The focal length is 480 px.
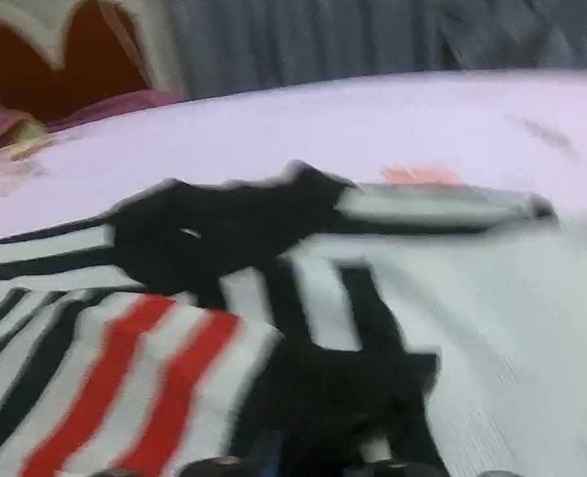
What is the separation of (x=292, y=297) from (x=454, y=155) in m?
0.180

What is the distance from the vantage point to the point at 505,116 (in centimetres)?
36.9

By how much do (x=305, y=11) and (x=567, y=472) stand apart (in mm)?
1442

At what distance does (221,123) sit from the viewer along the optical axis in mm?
443

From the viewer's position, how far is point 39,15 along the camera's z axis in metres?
1.426

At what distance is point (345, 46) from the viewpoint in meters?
1.396

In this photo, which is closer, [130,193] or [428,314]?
[428,314]

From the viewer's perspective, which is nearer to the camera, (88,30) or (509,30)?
(509,30)

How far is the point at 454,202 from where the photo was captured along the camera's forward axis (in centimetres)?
27.1

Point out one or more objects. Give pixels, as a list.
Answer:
- red-striped panel (140, 380)

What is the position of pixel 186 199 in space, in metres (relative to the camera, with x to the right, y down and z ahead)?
(-0.073, -0.028, 0.325)

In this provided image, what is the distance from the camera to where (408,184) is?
1.000 feet

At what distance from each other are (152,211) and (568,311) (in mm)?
261

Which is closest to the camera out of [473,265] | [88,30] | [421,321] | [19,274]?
[421,321]

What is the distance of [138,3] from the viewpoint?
1.403 metres

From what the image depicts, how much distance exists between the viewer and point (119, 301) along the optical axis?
0.793 ft

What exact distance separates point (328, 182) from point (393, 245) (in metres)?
0.072

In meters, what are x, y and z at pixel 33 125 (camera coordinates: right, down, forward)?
(-0.880, -0.424, 1.457)
